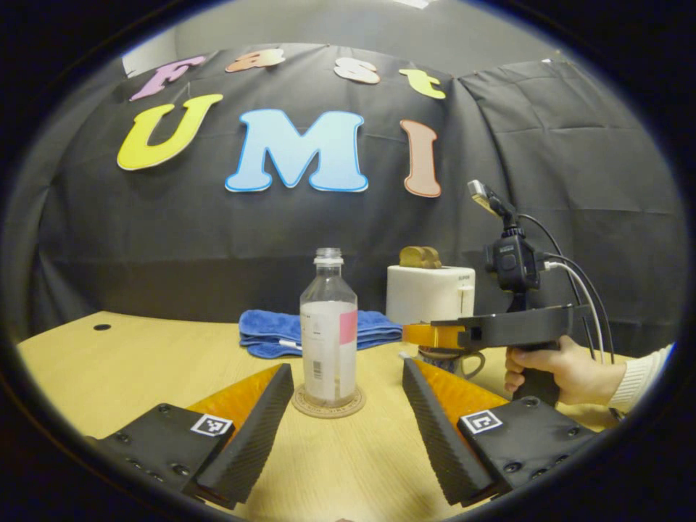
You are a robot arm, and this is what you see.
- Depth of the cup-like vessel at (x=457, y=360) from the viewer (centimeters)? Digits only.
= 23.2
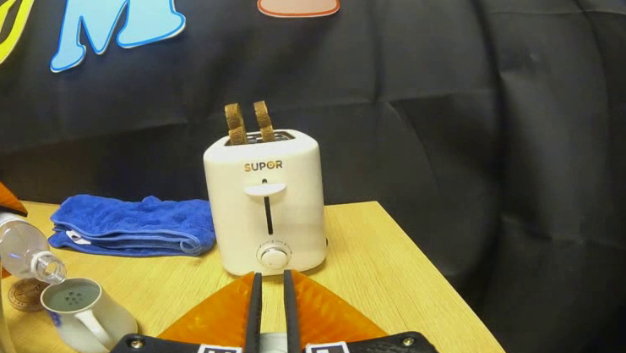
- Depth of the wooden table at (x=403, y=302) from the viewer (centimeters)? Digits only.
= 23.1
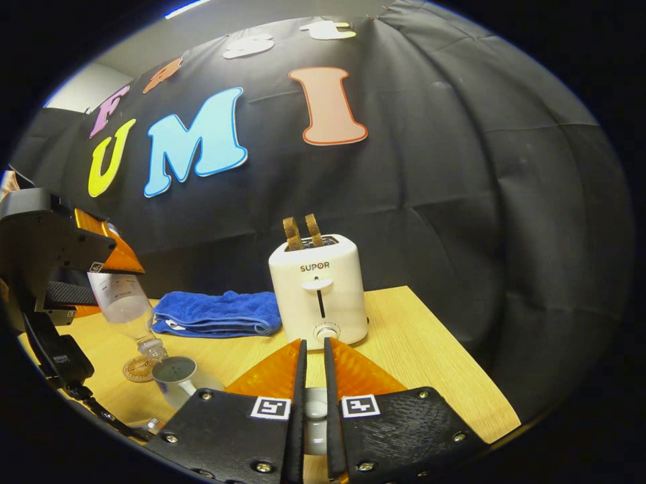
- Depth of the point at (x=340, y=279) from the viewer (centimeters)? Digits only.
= 26.0
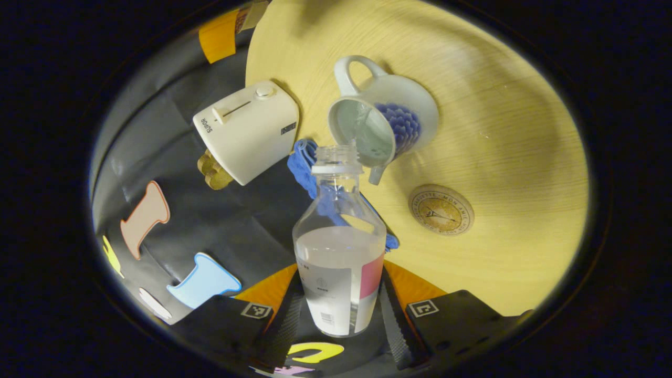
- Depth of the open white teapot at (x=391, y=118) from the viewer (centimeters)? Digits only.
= 9.8
